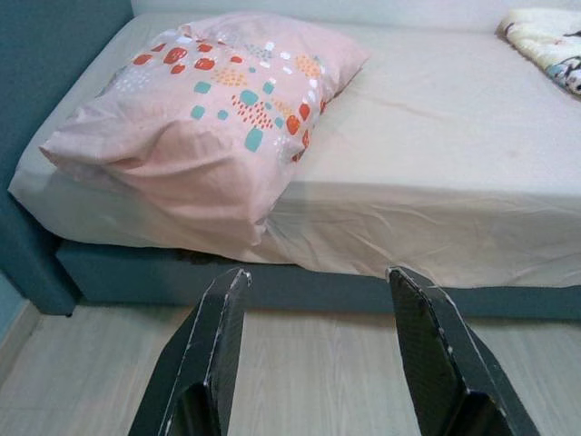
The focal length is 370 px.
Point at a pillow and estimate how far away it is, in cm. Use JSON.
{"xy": [202, 124], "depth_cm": 53.6}
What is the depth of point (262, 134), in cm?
55.9
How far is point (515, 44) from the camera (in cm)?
114.1
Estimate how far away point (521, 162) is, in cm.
71.5
